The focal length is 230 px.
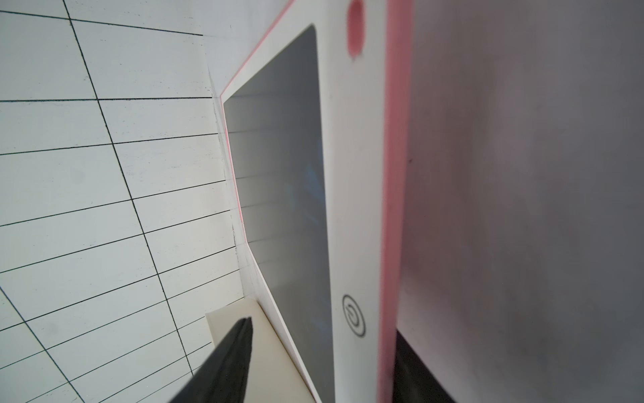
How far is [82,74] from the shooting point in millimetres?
269

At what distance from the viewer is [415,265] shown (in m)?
0.10

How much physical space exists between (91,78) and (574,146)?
41.8cm

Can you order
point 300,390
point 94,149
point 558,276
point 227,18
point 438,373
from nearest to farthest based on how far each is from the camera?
point 558,276, point 438,373, point 227,18, point 300,390, point 94,149

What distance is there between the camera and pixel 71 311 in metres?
0.34

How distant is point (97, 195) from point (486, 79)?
16.96 inches

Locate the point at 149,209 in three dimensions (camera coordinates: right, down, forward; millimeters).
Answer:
(-258, 12, 355)

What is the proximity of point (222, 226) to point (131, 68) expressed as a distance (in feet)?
0.84

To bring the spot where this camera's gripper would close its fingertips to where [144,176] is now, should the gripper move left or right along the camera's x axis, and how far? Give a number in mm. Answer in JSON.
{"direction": "left", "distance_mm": 253}

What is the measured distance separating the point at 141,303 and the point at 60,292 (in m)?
0.10

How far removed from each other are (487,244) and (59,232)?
46.1cm

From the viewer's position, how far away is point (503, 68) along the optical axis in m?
0.06

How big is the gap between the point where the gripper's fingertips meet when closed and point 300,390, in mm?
220

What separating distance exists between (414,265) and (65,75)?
405 mm

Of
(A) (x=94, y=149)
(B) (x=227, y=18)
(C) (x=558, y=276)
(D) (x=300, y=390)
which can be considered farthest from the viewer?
(A) (x=94, y=149)

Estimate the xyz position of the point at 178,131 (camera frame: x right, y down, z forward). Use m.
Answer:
(-0.204, -0.099, 0.342)

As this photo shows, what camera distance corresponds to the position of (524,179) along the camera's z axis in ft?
0.20

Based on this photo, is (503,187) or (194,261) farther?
(194,261)

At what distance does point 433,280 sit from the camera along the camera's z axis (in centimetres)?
9.4

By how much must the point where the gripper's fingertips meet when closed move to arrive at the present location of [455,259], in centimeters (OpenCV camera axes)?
(5.3, -3.0, -1.1)

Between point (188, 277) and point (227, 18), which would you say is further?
point (188, 277)

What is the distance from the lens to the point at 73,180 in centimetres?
29.4

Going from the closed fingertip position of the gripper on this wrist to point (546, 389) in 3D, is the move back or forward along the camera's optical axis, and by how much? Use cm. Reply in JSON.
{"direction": "back", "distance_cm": 2.6}

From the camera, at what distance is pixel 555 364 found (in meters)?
0.07

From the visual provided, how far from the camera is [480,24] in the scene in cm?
6.2

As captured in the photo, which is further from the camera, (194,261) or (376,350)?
(194,261)

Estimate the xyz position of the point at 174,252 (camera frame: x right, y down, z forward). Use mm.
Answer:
(-244, 83, 398)
